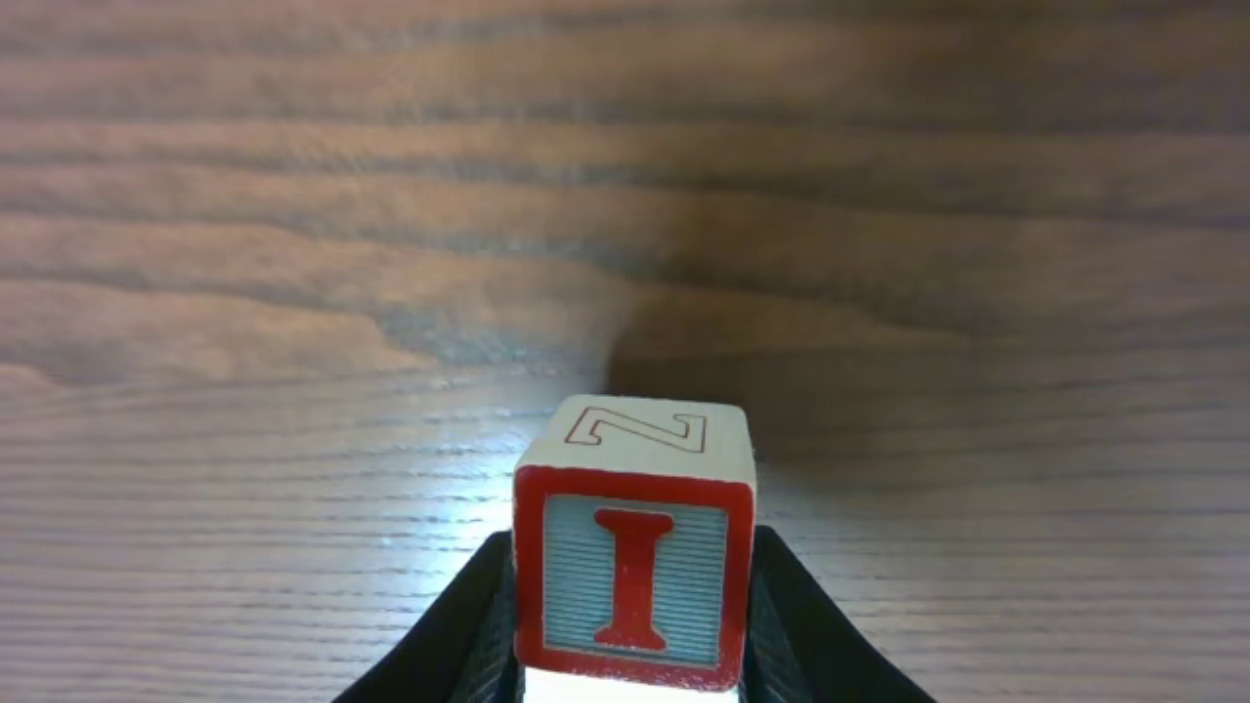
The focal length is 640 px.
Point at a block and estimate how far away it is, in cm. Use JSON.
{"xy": [635, 471], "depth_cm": 7.8}
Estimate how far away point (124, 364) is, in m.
0.14
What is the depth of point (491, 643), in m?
0.07
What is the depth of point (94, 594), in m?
0.14
